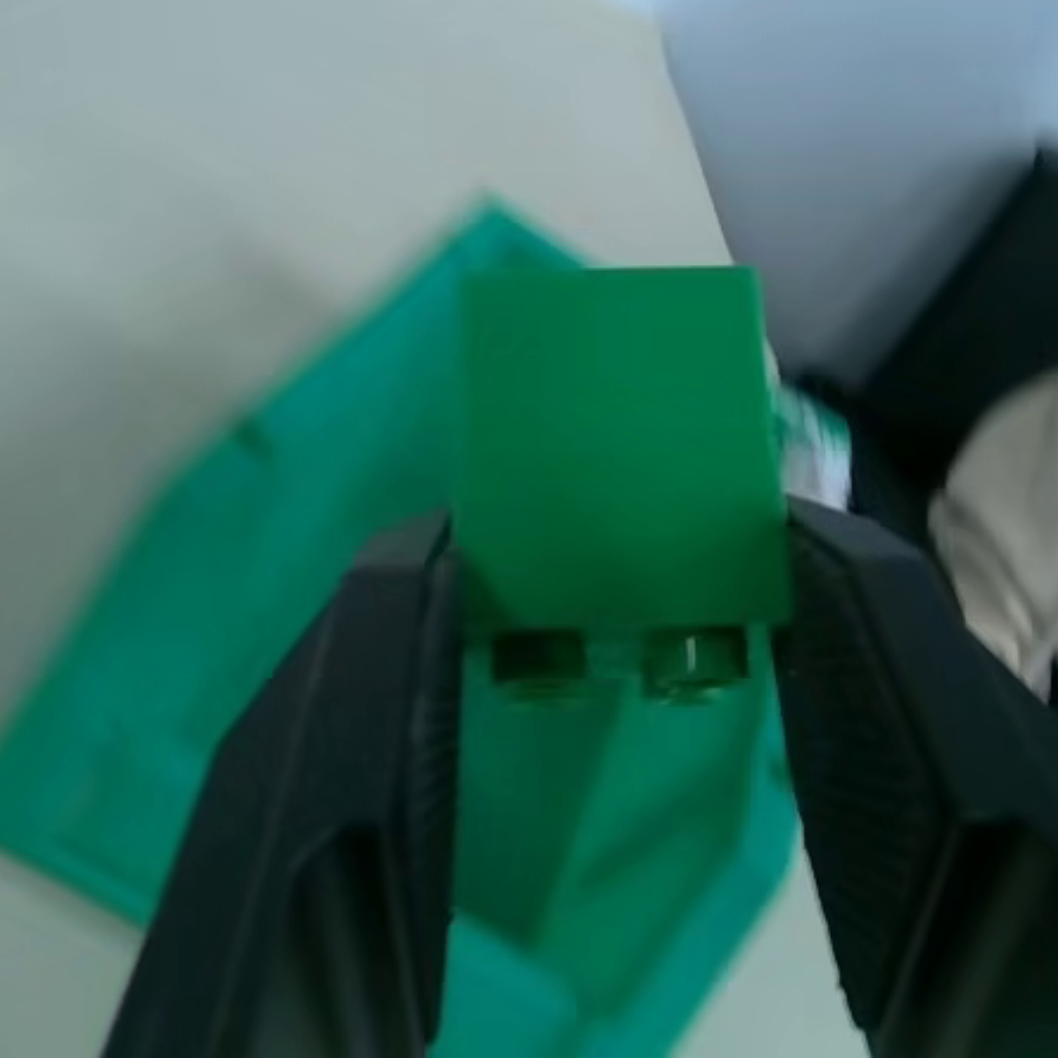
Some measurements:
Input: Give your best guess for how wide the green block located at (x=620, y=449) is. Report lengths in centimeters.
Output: 3.1 cm.
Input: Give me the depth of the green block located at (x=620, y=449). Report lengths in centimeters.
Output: 9.1 cm.
